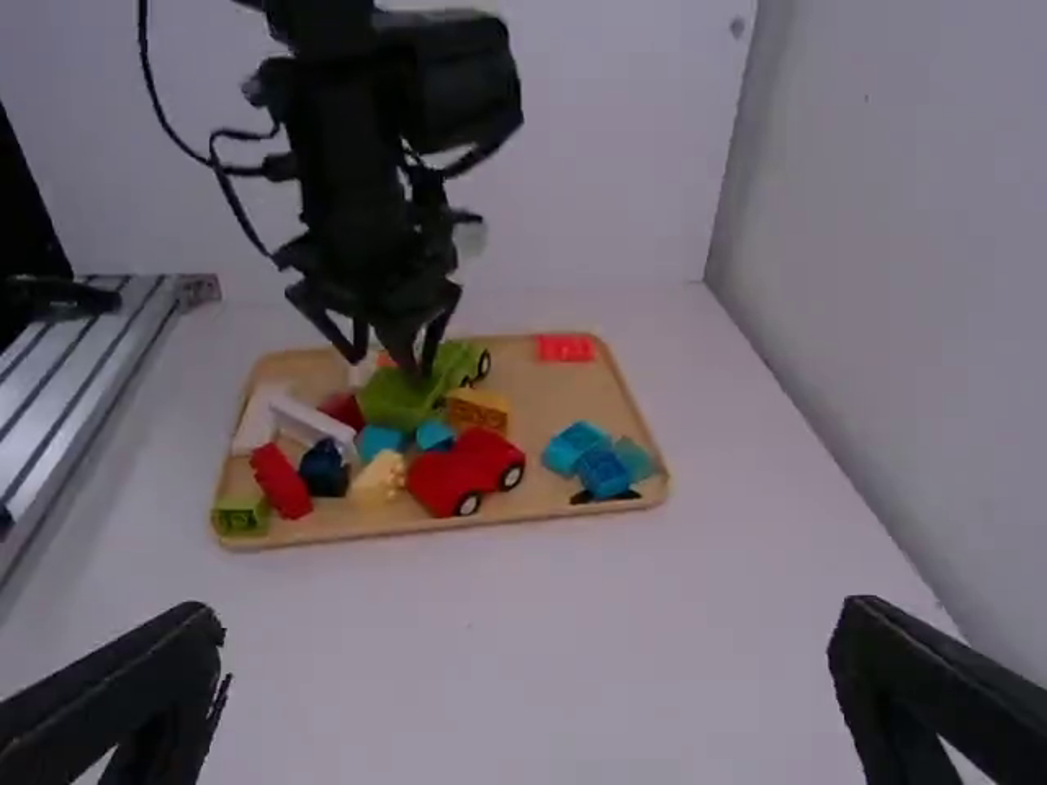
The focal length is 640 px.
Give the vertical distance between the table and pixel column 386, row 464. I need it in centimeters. Its height is 3.4 centimeters.
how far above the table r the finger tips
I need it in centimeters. I'd estimate 31.1 centimeters.
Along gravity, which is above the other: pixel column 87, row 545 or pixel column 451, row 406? Pixel column 451, row 406 is higher.
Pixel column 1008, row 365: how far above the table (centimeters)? Its height is 16.1 centimeters.
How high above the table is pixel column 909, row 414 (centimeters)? Its height is 7.5 centimeters.
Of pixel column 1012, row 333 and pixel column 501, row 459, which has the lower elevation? It's pixel column 501, row 459.
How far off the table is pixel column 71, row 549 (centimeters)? Its height is 0.0 centimeters.
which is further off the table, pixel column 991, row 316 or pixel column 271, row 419 Pixel column 991, row 316 is higher.
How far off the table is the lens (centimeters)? It's 39.7 centimeters up.
